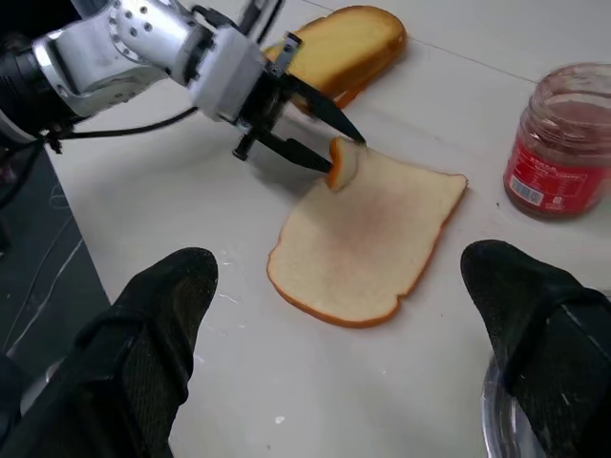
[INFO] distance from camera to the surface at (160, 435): 7 cm
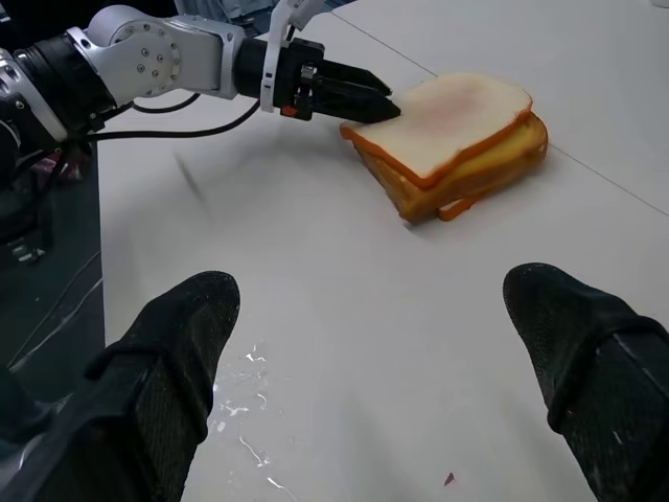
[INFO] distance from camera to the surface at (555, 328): 8 cm
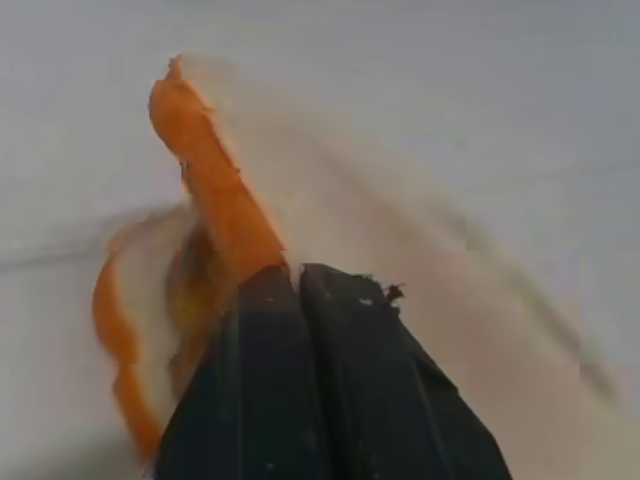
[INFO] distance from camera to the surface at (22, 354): 16 cm
